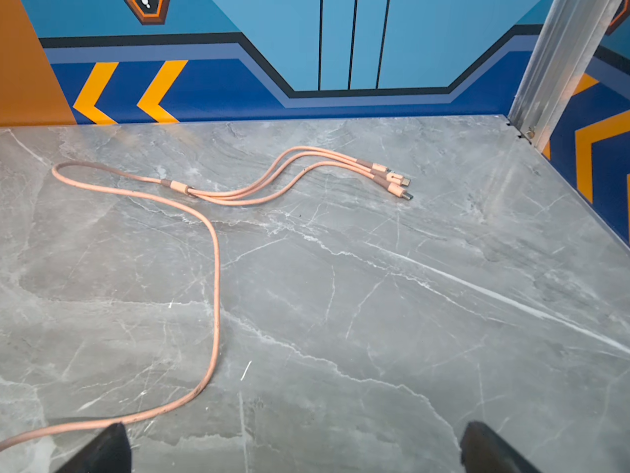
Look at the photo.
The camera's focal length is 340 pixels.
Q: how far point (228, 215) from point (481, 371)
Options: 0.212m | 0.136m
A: 0.212m
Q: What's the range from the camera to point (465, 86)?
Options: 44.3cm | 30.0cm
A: 44.3cm
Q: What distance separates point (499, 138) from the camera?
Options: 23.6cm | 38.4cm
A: 38.4cm
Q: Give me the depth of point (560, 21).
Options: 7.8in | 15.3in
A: 15.3in
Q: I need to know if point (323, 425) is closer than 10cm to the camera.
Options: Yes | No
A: No
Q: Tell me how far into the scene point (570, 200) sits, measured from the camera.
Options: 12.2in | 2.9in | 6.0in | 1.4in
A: 12.2in
